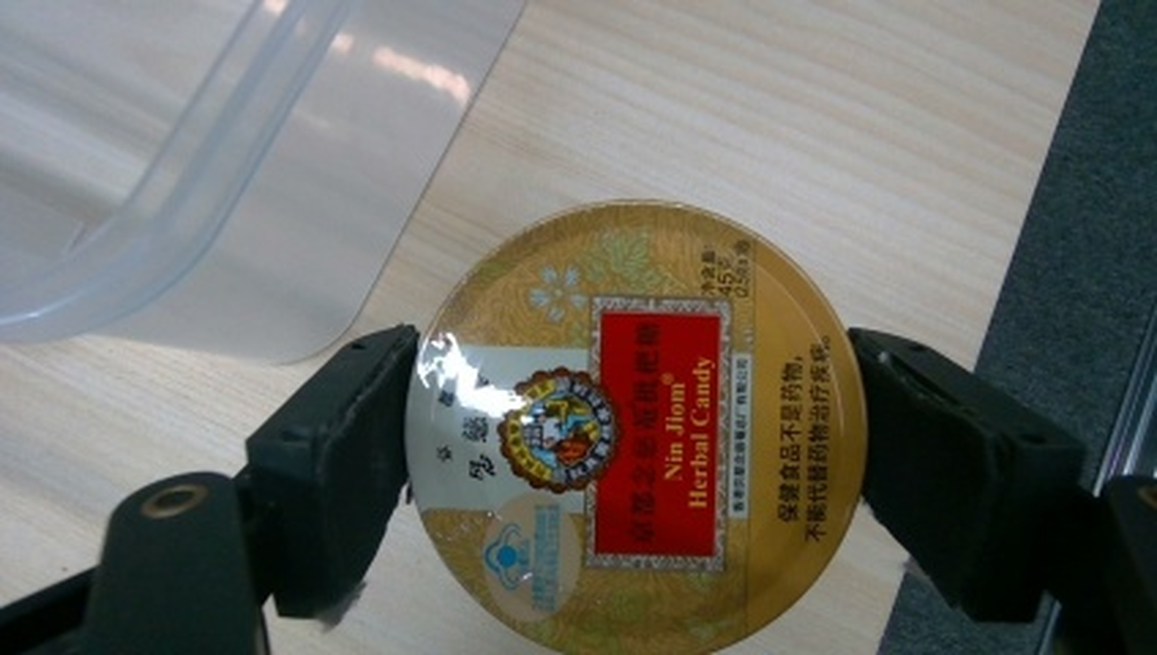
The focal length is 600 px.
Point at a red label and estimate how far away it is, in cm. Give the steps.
Pixel: (656, 347)
Edge pixels: (654, 555), (661, 315)
Size in pixels = √((661 − 654)² + (555 − 315)²) = 240 px
Physical size ≈ 3.1 cm
Distance from the camera = focal length × physical size ÷ size in pixels = 600 × 3.1 ÷ 240 = 7.8 cm
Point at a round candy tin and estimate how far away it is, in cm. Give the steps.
Pixel: (637, 446)
Edge pixels: (407, 427), (863, 427)
Size in pixels = 863 − 407 = 456 px
Physical size ≈ 5.9 cm
Distance from the camera = focal length × physical size ÷ size in pixels = 600 × 5.9 ÷ 456 = 7.8 cm
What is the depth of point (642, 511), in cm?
7.5
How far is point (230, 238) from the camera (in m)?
0.19
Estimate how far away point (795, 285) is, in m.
0.08
